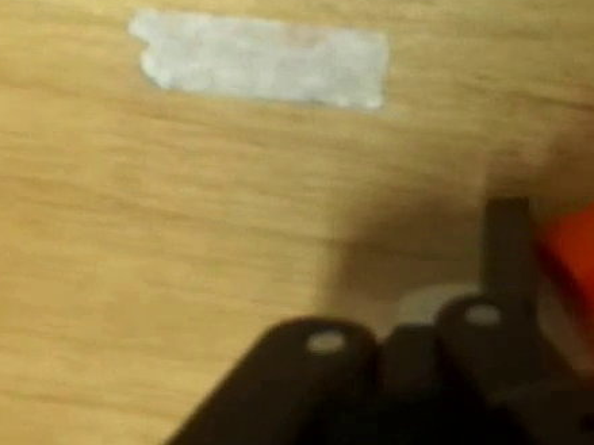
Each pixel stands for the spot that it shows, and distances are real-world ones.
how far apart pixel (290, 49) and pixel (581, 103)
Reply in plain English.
A string stretched from pixel (290, 49) to pixel (581, 103) would measure 4.8cm.

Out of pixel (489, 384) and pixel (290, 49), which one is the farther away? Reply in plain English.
Ranking pixel (489, 384) and pixel (290, 49) by depth, the farther comes out as pixel (290, 49).

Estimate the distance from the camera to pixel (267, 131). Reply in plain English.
The distance between the lens and pixel (267, 131) is 17.1cm.

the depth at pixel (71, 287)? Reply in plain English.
The picture puts pixel (71, 287) at a depth of 18.9cm.

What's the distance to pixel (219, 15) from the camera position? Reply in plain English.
By my estimate, pixel (219, 15) is 16.7cm from the camera.

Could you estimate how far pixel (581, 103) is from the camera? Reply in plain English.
From the lens, pixel (581, 103) is about 15.6cm away.

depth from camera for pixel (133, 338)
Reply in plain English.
From the viewpoint of this photo, pixel (133, 338) is 19.0cm away.

